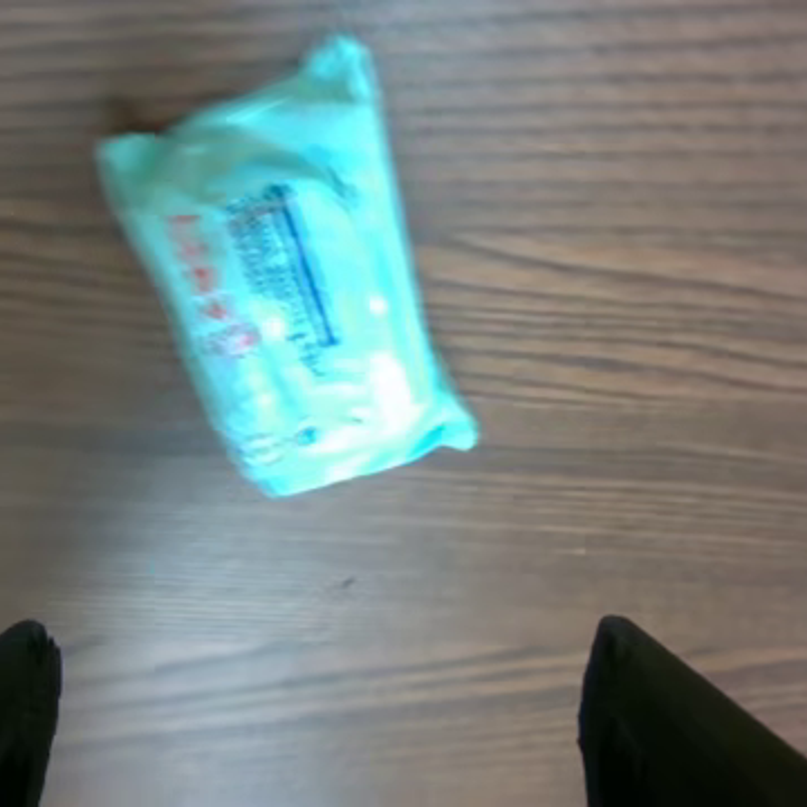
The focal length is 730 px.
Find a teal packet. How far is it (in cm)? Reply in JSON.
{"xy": [256, 202], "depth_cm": 19.6}
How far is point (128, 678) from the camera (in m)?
0.291
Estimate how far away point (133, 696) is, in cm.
29.5
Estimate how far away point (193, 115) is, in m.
0.210
